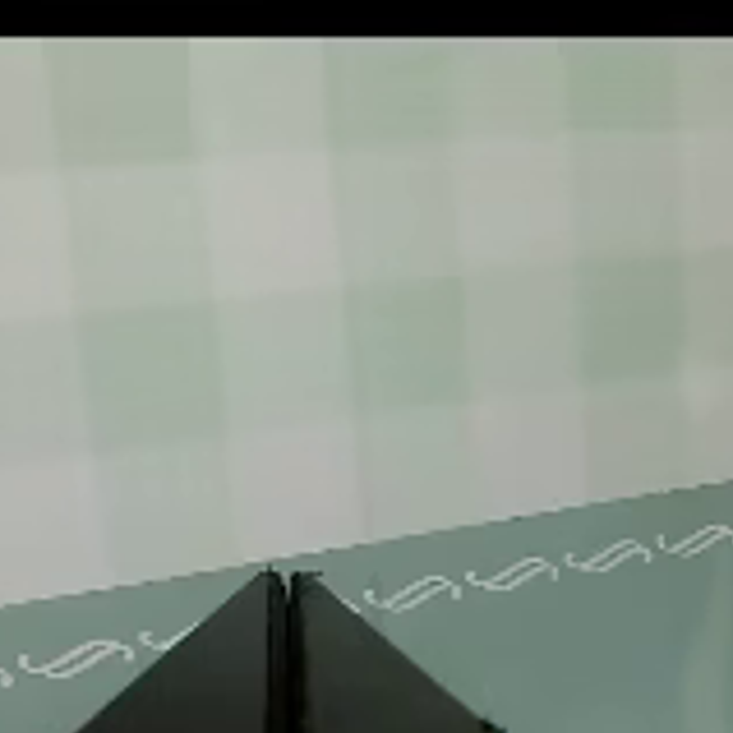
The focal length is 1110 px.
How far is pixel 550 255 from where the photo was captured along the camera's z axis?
1.165 feet

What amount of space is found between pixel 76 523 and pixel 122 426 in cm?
3.0

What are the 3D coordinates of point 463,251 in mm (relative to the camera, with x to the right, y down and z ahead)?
(29, -35, 344)

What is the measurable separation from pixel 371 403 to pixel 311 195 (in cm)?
6.4

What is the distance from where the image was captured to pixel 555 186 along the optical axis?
13.89 inches

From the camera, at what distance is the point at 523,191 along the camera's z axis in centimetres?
34.9

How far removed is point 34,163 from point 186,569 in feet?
0.40

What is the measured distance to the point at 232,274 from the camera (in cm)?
31.9

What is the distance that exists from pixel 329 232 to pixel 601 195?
91mm

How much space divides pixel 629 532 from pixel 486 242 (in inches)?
4.33

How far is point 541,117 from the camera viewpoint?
34.9cm

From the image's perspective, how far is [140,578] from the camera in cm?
31.5

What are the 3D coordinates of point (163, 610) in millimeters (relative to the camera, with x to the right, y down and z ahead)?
(-59, 72, 318)

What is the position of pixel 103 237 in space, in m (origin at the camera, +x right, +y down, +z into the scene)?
(-0.073, -0.036, 0.305)

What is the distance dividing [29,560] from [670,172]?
233 mm

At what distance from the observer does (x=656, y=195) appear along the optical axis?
366mm

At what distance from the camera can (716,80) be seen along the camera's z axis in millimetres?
369

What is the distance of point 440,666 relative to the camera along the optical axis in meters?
0.35
